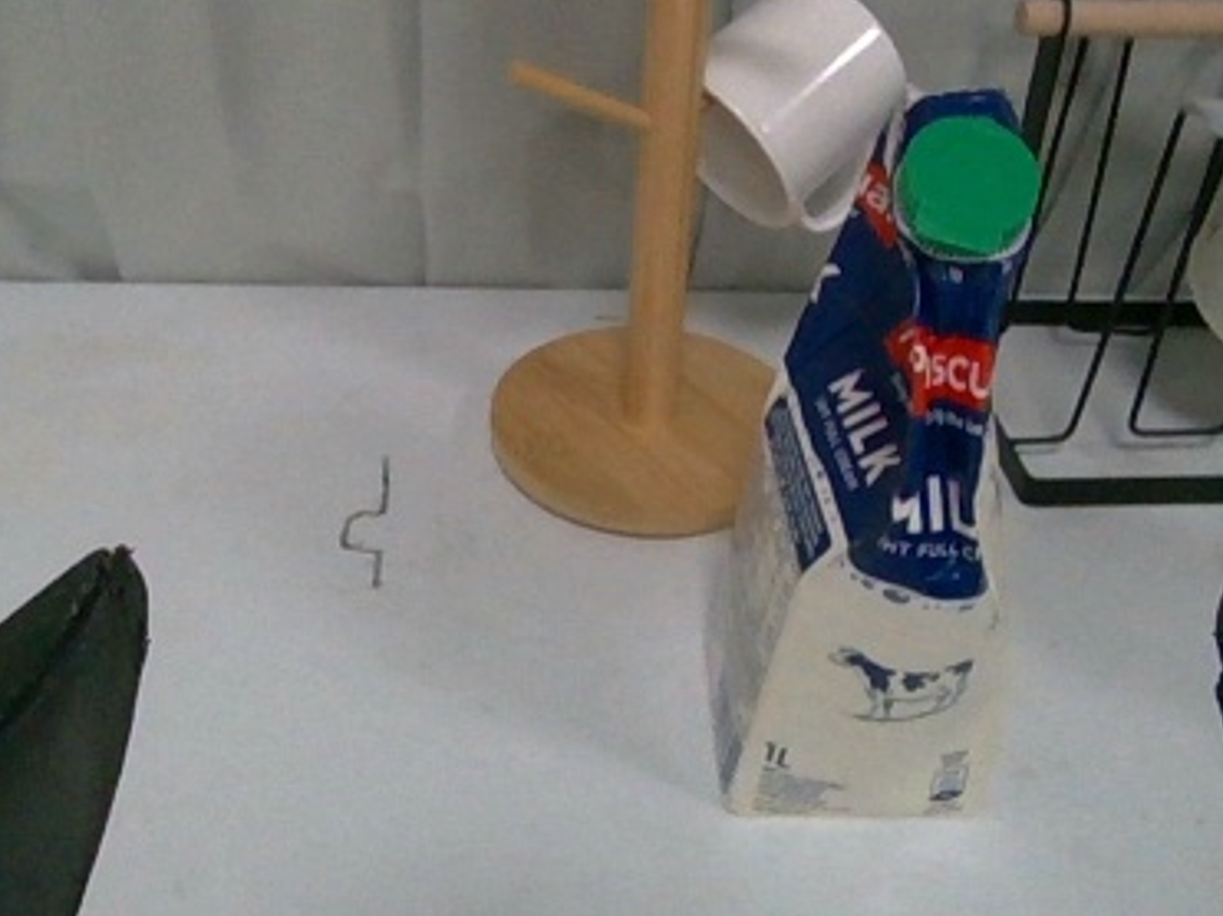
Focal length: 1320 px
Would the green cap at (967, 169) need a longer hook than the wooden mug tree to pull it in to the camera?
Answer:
No
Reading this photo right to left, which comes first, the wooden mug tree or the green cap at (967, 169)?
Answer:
The green cap
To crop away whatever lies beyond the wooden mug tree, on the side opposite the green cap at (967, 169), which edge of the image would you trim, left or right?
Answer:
Left
